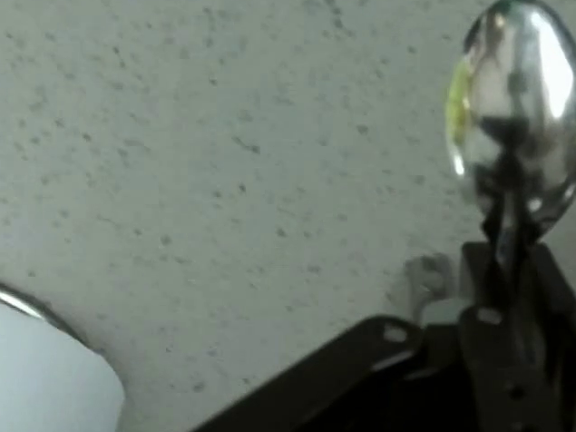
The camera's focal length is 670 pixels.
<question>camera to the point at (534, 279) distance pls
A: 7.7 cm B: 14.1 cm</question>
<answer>B</answer>
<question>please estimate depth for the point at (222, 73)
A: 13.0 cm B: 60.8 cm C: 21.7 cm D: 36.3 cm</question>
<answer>C</answer>
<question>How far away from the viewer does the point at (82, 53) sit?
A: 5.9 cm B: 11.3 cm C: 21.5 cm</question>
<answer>C</answer>
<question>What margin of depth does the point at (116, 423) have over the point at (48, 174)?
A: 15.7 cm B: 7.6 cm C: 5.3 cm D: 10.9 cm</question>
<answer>B</answer>
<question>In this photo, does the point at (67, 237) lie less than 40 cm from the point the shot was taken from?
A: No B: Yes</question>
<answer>B</answer>
